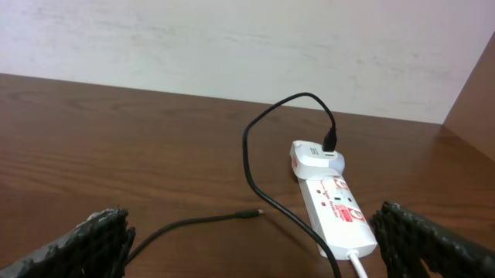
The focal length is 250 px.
The distance from the fingertips to the white adapter seen at (313, 157) is 27.7 centimeters.
